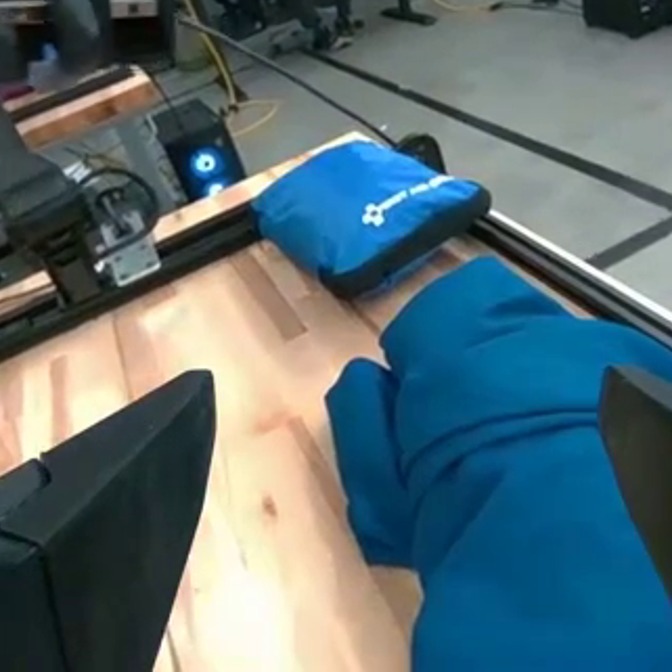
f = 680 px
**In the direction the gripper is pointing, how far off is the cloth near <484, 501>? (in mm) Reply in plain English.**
Around 177 millimetres to go.

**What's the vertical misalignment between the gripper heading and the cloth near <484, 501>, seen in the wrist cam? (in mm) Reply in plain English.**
Approximately 153 millimetres down.

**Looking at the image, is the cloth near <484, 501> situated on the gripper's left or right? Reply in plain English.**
The answer is right.

